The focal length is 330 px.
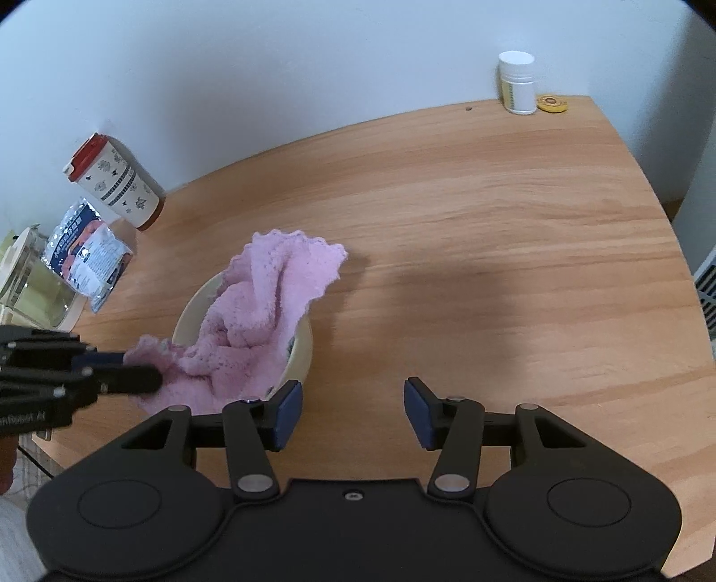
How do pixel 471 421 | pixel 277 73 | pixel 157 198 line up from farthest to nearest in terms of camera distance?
pixel 157 198 → pixel 277 73 → pixel 471 421

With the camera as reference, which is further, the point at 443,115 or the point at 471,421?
the point at 443,115

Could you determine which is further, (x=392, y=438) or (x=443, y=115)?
(x=443, y=115)

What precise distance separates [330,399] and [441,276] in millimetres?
125

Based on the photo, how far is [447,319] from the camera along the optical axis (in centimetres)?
23.4

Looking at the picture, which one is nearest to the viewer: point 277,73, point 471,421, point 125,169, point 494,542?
point 494,542

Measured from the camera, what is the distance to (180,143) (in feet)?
1.293

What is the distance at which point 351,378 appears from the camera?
24.1 centimetres

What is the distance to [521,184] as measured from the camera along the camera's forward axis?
257 millimetres

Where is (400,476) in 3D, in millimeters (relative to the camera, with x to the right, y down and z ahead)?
(28, 106, 200)

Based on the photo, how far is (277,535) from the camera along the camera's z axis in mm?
44

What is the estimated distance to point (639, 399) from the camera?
16.0 centimetres

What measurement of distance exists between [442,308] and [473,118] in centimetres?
23.5

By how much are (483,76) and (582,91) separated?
0.432 feet

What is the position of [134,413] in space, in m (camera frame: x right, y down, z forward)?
(-0.253, 0.113, 0.307)

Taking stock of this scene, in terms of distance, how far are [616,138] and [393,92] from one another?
0.261 metres

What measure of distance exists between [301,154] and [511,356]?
33.8 centimetres

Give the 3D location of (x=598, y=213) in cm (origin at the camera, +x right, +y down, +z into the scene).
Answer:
(20.4, -8.5, 21.9)

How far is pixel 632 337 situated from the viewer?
17.7 centimetres

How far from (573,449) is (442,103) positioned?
0.396m

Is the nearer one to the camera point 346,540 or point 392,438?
point 346,540

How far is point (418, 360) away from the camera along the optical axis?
0.754 feet

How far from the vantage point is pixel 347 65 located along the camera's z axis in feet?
0.982
